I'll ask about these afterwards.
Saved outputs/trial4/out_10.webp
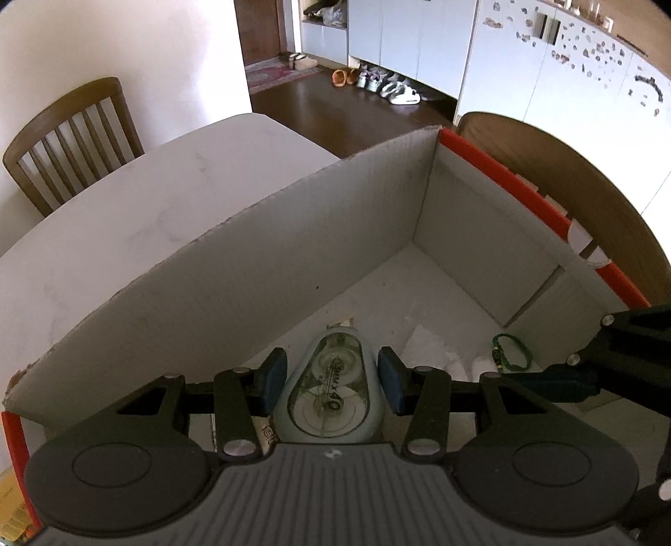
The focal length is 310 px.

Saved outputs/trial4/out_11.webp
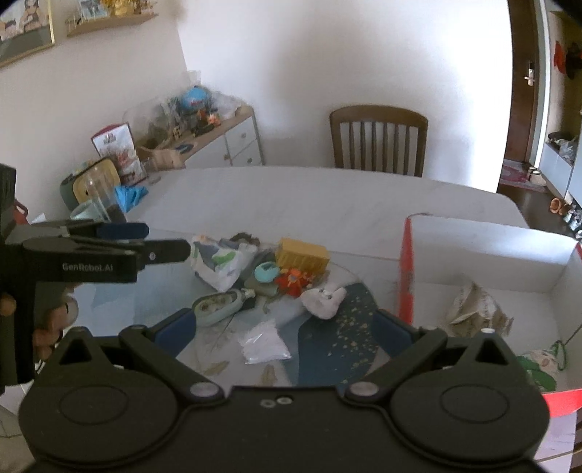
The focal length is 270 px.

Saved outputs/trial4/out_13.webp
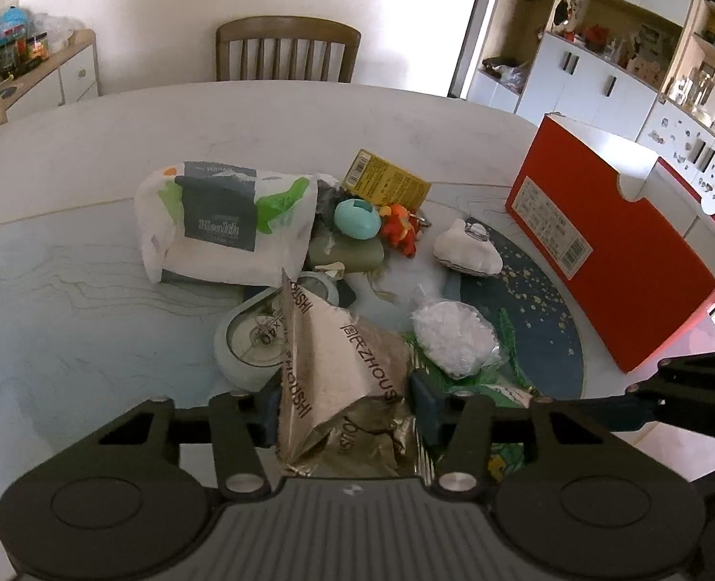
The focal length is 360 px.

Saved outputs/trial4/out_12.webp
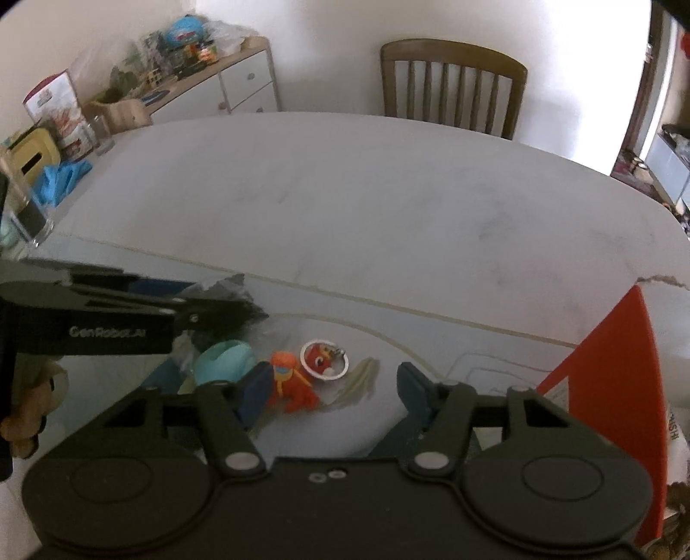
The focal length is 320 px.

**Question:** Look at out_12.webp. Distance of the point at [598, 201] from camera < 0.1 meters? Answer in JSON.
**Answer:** {"value": false}

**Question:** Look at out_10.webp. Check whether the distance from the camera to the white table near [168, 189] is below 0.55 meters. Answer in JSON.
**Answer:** {"value": true}

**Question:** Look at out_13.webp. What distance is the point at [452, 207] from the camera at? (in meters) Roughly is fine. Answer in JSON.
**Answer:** {"value_m": 0.33}

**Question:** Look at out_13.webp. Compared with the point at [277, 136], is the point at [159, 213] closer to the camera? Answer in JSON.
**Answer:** {"value": true}

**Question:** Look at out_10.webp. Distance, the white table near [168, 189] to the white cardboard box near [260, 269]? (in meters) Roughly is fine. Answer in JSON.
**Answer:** {"value_m": 0.22}

